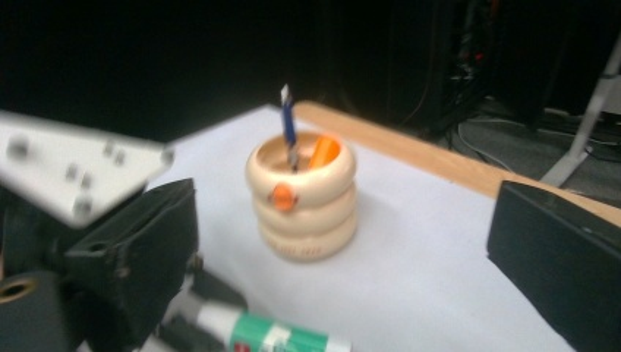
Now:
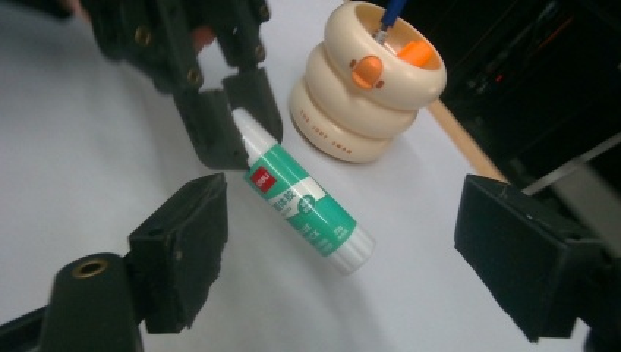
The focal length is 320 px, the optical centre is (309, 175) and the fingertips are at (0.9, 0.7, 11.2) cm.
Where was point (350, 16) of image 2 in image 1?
[254, 164]
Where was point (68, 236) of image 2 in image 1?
out of view
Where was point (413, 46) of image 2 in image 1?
[320, 142]
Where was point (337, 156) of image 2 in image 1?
[314, 258]
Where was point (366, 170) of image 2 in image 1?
[350, 250]
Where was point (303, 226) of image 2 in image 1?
out of view
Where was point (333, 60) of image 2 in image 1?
[261, 199]
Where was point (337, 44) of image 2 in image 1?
[256, 188]
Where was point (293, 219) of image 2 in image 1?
out of view
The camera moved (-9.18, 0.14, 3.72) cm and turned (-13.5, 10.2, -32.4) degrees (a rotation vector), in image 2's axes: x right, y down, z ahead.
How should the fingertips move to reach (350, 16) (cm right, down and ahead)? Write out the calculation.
In image 1: (254, 164)
Lens distortion: small
Corrected for the turn = (254, 164) rotated by (13.5, -10.2, 32.4) degrees = (230, 40)
Parallax in x = 230 - 350 = -120 px
Pixels from centre = 230 - 309 = -79 px
Depth = (focal length × move right - pixels from centre × move ahead) / parallax = (320 × (-9.18) - (-79) × 3.72) / (-120) = (-2937.6 - (-293.88)) / (-120) = -2643.72 / (-120) = 22.0 cm
Right of the camera = (x - centre x) × depth / focal length = (350 - 309) × 22.0 / 320 = 2.8 cm
Down from the camera = (y - centre y) × depth / focal length = (16 - 175) × 22.0 / 320 = -10.9 cm
From the fingertips = (right, down, depth) - fingertips = (2.8, -10.9, 22.0) - (0.9, 0.7, 11.2) = (1.9, -11.6, 10.8) cm
Would closing now pinch that exact spot? no
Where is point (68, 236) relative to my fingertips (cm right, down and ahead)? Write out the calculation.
In image 1: out of view, so can't triangulate
Estimated depth ≈ 15.5 cm
Right of the camera ≈ -11.9 cm
Down from the camera ≈ 3.0 cm
From the fingertips = (right, down, depth) - fingertips = (-11.9, 3.0, 15.5) - (0.9, 0.7, 11.2) = (-12.8, 2.3, 4.3) cm
Would closing now pinch that exact spot? no
